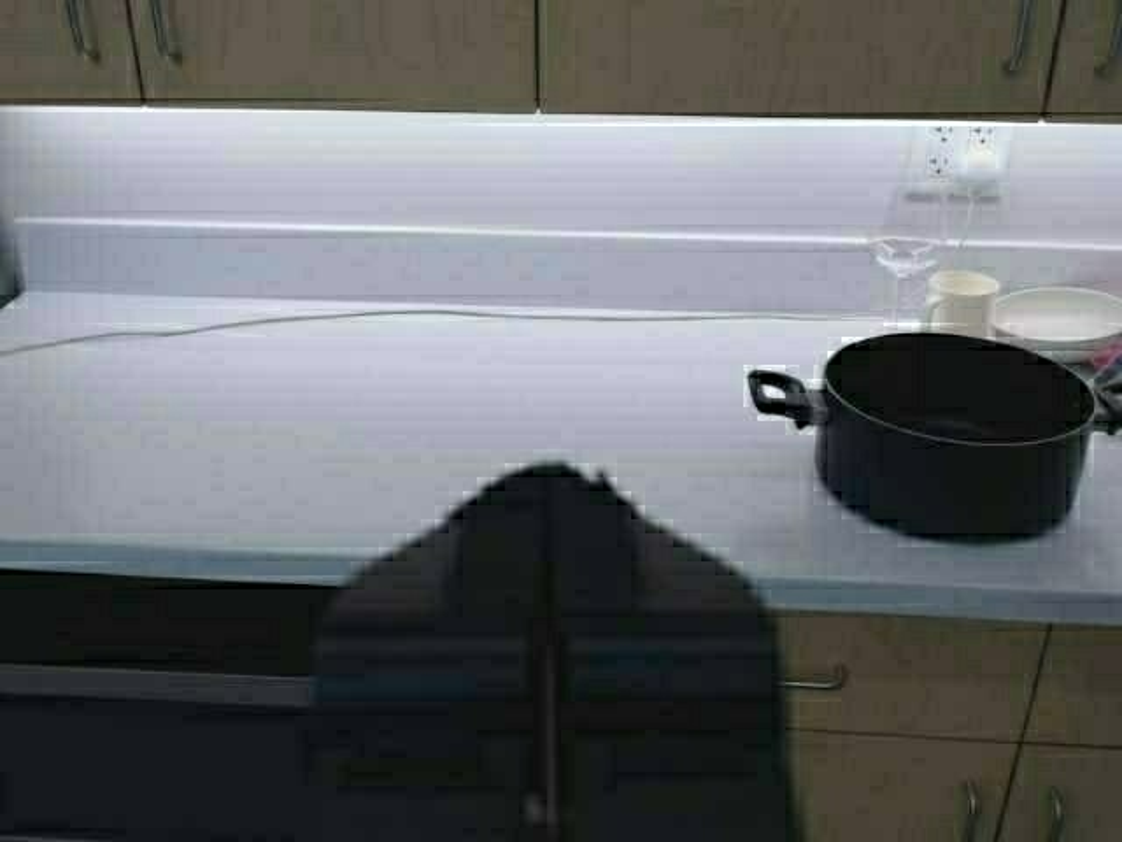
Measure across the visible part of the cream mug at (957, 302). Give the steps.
True span ≈ 6.8 cm
Edges: (928, 297), (992, 308)
Span in pixels = sqrt((992 - 928)^2 + (308 - 297)^2) = 65 px
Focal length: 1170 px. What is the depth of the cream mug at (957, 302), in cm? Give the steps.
Depth = focal length * true span / span in pixels = 1170 * 6.8 / 65 = 122.4 cm
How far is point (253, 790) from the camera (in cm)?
118.3
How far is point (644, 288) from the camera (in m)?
1.414
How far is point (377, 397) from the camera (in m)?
1.237
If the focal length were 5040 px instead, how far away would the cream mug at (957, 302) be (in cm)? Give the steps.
Depth = focal length * true span / span in pixels = 5040 * 6.8 / 65 = 527.3 cm
